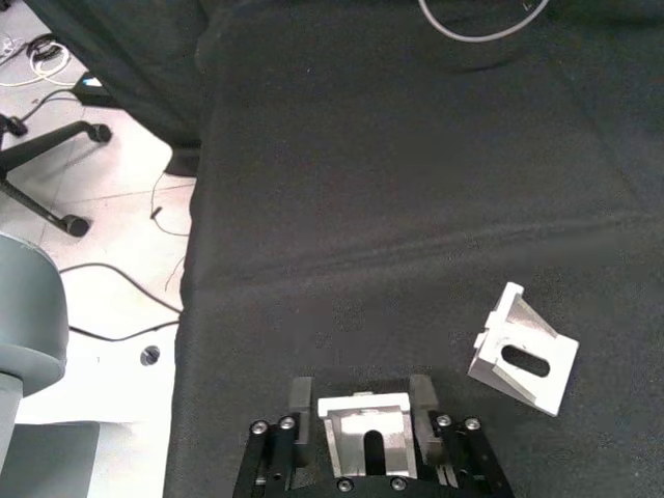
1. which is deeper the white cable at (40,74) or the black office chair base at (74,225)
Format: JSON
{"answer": "white cable"}
